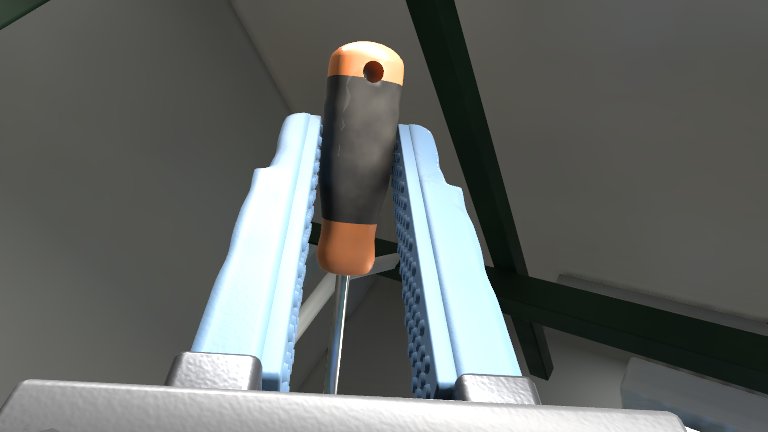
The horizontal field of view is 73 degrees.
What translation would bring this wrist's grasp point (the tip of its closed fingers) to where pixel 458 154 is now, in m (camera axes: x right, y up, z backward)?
(0.068, 0.026, -0.249)

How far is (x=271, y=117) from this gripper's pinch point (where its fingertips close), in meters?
1.880

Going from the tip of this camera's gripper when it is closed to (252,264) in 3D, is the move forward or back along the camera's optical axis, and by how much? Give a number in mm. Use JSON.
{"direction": "back", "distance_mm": 70}

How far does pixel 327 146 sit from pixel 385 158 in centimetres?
1.8

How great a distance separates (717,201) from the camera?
4.211 ft

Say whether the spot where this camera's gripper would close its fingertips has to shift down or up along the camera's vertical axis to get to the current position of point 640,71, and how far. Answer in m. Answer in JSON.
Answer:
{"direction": "up", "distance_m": 0.295}

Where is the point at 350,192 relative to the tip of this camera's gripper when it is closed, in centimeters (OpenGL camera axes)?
(-0.1, -1.6, 1.1)

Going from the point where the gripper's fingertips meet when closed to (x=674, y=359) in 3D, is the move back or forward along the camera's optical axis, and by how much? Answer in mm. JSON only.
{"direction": "forward", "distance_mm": 238}

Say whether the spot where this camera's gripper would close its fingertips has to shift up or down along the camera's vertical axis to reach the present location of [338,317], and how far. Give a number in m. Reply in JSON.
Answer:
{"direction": "down", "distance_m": 0.056}

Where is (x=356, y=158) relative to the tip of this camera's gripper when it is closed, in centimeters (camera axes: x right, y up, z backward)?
(0.0, -0.6, 1.3)

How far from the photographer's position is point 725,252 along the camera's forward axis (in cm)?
138.3

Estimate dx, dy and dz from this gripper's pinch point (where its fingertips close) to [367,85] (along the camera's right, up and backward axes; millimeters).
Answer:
(4, 15, 15)

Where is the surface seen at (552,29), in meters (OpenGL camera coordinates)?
(0.385, 0.426, -1.193)

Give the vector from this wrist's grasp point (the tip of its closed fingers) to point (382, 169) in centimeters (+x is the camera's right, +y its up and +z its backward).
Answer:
(0.8, -0.9, 0.9)

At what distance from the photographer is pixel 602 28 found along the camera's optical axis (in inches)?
44.41

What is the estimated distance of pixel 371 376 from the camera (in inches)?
88.41

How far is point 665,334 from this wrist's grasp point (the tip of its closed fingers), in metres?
0.344

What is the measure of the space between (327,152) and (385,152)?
1.7 centimetres

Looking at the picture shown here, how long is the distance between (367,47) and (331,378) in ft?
0.342

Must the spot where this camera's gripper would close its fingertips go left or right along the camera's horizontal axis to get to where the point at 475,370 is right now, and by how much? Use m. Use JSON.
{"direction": "right", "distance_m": 0.023}
